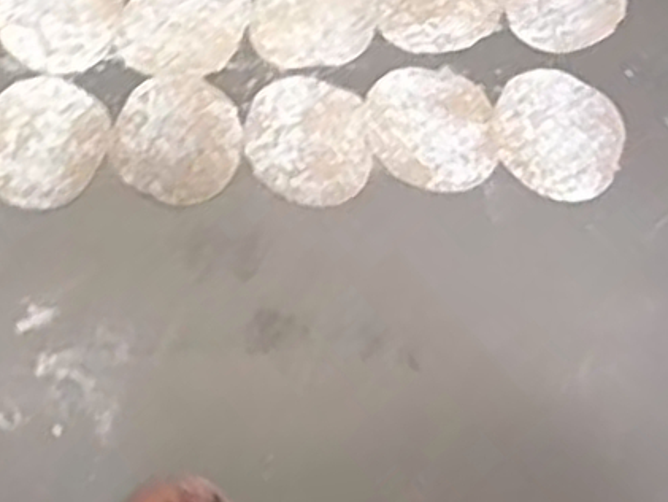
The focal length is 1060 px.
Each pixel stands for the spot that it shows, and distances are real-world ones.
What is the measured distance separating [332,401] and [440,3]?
0.277 meters

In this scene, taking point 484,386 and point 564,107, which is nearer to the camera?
point 484,386

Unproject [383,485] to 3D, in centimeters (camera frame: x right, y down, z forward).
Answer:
(2.5, 12.0, 56.8)

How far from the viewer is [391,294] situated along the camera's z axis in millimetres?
606

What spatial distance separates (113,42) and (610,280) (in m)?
0.341

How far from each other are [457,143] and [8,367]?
29.1cm

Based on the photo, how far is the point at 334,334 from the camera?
0.595 m

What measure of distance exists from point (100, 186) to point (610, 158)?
0.310 m

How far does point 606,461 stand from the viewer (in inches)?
22.86

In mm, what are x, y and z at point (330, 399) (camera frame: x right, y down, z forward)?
(-2, 78, 579)

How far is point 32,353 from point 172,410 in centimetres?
8.6

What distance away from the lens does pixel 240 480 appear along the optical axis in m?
0.561

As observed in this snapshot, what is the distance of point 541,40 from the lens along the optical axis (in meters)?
0.679

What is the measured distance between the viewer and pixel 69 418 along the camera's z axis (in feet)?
1.877

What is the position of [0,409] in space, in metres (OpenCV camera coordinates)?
(-0.178, 0.083, 0.574)

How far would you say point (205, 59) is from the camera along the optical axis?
26.29 inches

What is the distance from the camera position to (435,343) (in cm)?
59.9

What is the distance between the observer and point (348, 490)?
0.565 metres

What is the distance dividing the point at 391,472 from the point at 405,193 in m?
0.161
